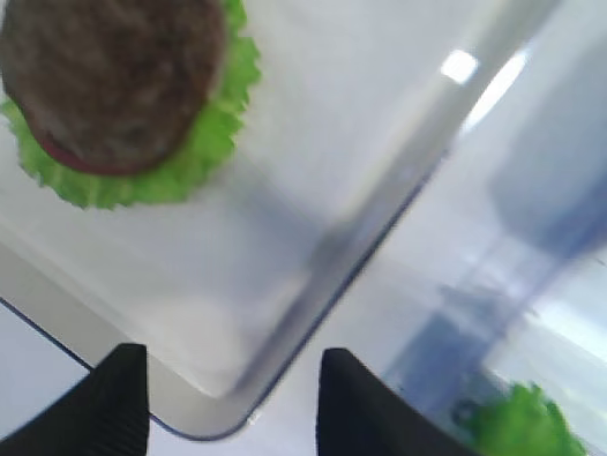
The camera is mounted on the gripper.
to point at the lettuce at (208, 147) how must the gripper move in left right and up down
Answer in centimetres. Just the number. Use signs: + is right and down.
(-1.1, -2.9)

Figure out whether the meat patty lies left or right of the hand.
left

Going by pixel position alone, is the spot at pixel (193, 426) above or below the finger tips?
below

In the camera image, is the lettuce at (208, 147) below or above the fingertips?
above

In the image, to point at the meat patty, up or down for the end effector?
up

